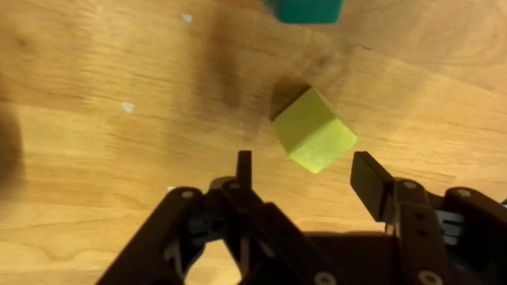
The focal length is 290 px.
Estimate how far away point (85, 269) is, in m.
0.25
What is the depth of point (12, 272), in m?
0.23
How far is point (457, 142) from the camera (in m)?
0.24
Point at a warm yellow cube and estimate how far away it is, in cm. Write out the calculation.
Pixel: (315, 137)
Edge pixels: (290, 105), (333, 160)
Apparent size = √((333 − 290)² + (160 − 105)²) = 70 px
Real size ≈ 4.0 cm
Distance = focal length × real size / apparent size = 290 × 4.0 / 70 = 16.6 cm
